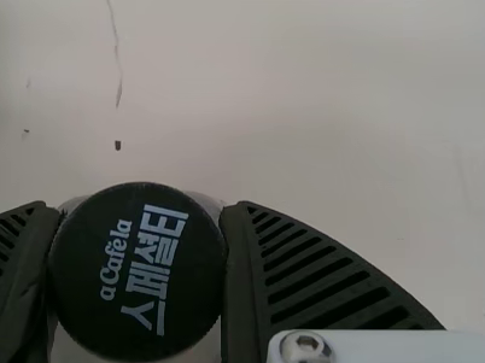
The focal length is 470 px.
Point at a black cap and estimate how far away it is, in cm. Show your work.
Position in the image: (138, 256)
Edges: (137, 182), (137, 361)
Size in the image = 361 - 182 = 179 px
Physical size ≈ 3.7 cm
Distance from the camera = focal length * physical size / size in the image = 470 * 3.7 / 179 = 9.7 cm
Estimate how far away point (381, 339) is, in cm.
6.9
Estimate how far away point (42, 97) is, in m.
0.303
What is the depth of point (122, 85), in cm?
31.3
